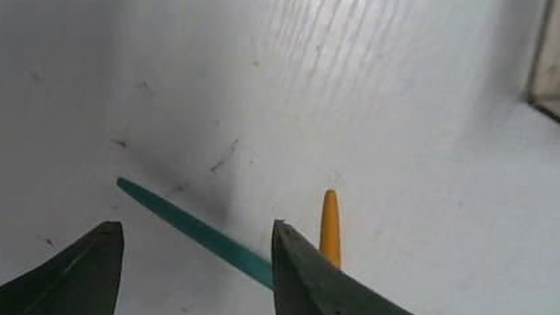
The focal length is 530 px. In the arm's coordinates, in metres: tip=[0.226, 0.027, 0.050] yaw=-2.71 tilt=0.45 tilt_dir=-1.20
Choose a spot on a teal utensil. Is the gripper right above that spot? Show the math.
Teal utensil: at (206, 236)
Going straight down, the gripper lands at: (196, 166)
Error right in the picture ~ 0.004 m
Error up in the picture ~ -0.028 m
Picture right, in the arm's axes = (cos(yaw), sin(yaw)) = (cos(-2.71), sin(-2.71)) = (-0.908, -0.418)
Picture up, in the arm's axes = (-sin(yaw), cos(yaw)) = (0.418, -0.908)
Move = error right * picture right + error up * picture up = 0.004 * (-0.908, -0.418) + (-0.028) * (0.418, -0.908) = (-0.015, 0.024) m
Goal = tip + move = (0.226, 0.027) + (-0.015, 0.024) = (0.211, 0.051) m
Distance to move = sqrt((-0.015)**2 + 0.024**2) = 0.028 m
Lined up (within 0.02 m)? 0.028 >= 0.02, so no
